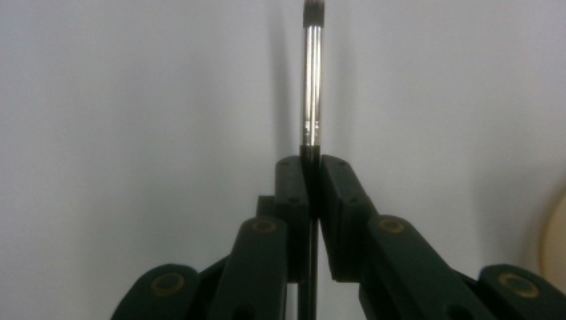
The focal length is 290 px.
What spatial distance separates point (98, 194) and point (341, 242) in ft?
0.359

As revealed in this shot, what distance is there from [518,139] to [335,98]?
0.295 ft

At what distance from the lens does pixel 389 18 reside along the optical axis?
133 mm

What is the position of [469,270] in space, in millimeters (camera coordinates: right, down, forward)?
(88, 51, 135)

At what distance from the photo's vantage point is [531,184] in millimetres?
137

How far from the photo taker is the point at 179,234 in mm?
128

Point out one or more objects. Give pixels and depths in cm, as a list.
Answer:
- thin brush (313,80): 9.2 cm

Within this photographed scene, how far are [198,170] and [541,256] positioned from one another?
161 mm

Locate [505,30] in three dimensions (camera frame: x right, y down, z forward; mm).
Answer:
(106, -62, 136)

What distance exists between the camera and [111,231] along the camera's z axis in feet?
0.416

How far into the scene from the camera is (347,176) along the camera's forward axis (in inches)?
3.39

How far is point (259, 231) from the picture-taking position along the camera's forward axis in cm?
6.6

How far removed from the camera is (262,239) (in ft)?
0.205

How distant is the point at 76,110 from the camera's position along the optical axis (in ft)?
0.412

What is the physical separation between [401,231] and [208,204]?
87mm
